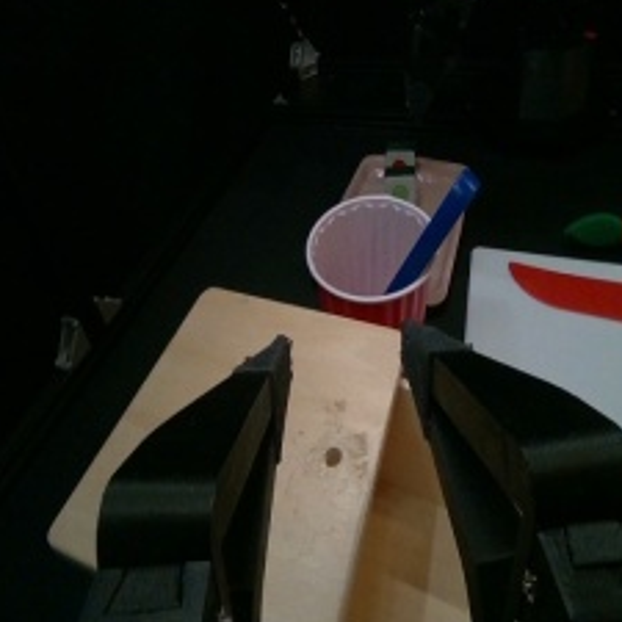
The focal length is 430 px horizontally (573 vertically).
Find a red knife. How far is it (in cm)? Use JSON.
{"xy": [570, 291], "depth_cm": 37.8}
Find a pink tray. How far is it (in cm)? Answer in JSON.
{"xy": [435, 178], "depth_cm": 51.6}
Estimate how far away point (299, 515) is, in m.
0.19
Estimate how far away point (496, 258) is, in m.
0.42
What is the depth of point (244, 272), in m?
0.45
